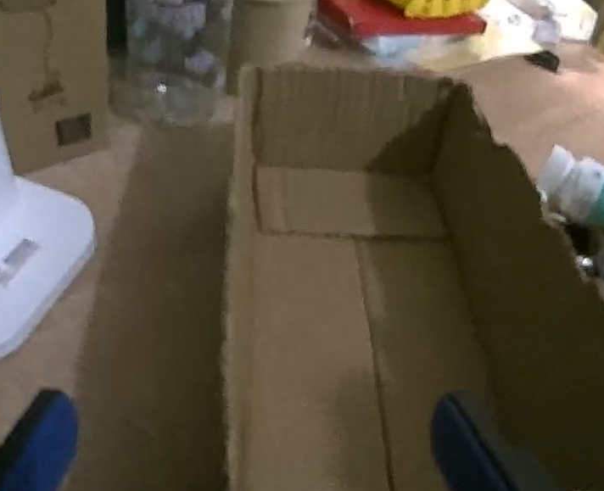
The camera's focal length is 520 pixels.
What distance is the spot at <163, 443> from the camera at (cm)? 17.7 cm.
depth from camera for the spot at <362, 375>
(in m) 0.210 m.
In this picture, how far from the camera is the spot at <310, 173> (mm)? 294 mm.
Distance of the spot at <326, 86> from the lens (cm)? 26.3 cm.
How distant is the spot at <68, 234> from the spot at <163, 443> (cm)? 10.8 cm.
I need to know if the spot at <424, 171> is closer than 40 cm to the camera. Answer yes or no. Yes.
